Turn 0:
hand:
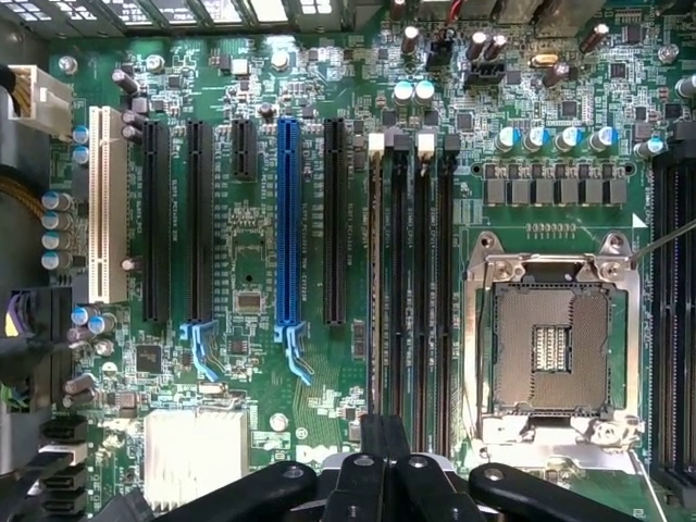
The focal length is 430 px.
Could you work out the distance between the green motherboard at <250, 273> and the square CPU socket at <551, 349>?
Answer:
140 millimeters
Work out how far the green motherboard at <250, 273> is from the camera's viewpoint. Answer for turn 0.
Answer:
197 millimeters
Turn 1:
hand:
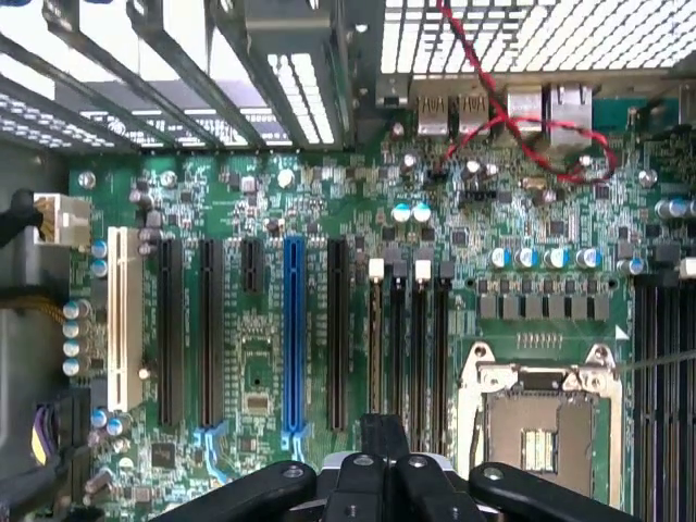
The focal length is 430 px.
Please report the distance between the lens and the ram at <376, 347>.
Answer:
192 millimeters
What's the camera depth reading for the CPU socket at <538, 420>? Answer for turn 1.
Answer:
202 millimeters
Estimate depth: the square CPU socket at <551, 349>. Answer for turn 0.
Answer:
189 millimeters
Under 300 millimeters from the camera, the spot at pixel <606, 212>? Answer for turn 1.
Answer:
yes
